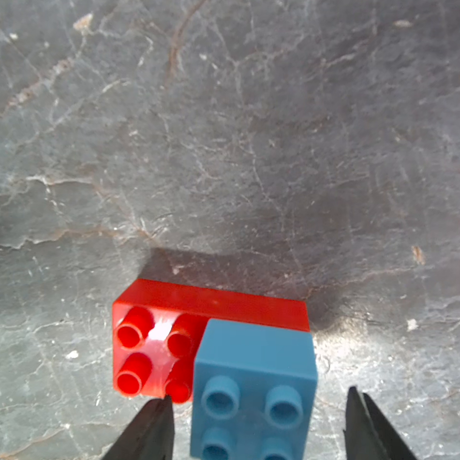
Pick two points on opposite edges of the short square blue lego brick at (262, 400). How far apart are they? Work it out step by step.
True size: about 3.2 cm
Opposite edges: (193, 390), (311, 408)
Size in pixels = sqrt((311 - 193)^2 + (408 - 390)^2) = 119 px
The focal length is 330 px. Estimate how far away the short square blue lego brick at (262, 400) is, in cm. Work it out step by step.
Distance from the camera = focal length * true size / size in pixels = 330 * 3.2 / 119 = 8.9 cm
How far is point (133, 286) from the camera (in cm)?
11.7
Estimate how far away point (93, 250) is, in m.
0.120
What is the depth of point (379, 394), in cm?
12.7
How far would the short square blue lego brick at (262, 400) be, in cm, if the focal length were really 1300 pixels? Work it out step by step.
Distance from the camera = focal length * true size / size in pixels = 1300 * 3.2 / 119 = 35.0 cm
